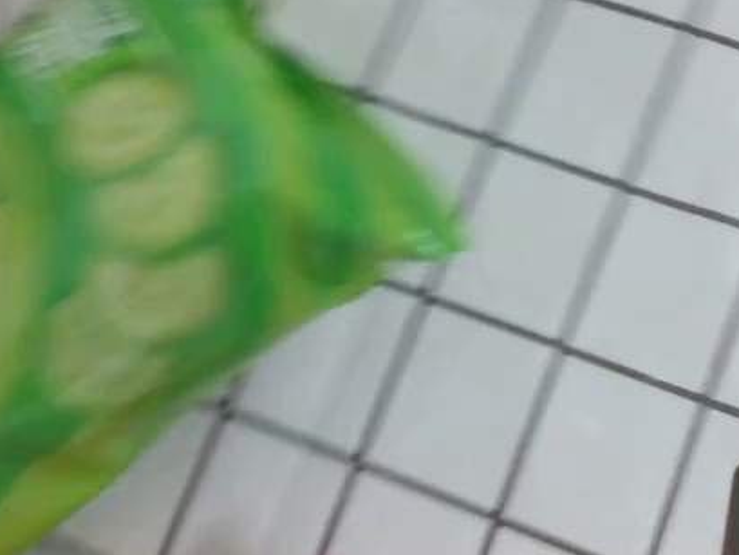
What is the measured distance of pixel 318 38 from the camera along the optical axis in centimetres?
32.5

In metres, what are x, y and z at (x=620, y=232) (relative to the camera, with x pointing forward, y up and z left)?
(0.298, 0.012, -0.069)

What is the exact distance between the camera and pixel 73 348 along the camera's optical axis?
0.24 metres

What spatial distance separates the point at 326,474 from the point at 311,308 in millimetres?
64

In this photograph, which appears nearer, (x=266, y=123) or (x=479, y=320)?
(x=266, y=123)

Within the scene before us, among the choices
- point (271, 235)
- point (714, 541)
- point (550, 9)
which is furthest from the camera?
point (550, 9)

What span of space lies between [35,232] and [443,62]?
13.1 cm

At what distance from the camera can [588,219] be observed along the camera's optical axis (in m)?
0.30

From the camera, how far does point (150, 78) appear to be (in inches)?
10.03

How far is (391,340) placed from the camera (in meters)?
0.30

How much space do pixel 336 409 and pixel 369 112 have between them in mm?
87

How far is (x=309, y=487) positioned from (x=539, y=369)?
0.07 meters

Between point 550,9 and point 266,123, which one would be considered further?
point 550,9

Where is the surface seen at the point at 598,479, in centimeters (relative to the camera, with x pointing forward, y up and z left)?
(28.4, -5.3, -6.0)

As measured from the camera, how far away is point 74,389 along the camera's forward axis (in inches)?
9.56

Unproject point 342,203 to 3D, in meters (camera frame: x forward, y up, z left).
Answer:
(0.235, 0.016, 0.006)

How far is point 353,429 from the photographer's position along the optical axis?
0.30 m

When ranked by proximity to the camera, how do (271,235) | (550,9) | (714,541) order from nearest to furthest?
(271,235), (714,541), (550,9)

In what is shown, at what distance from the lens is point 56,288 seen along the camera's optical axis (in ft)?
0.79

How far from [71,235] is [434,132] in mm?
115

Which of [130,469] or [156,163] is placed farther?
[130,469]

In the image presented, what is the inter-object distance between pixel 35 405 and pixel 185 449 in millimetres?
66

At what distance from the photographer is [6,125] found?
259mm
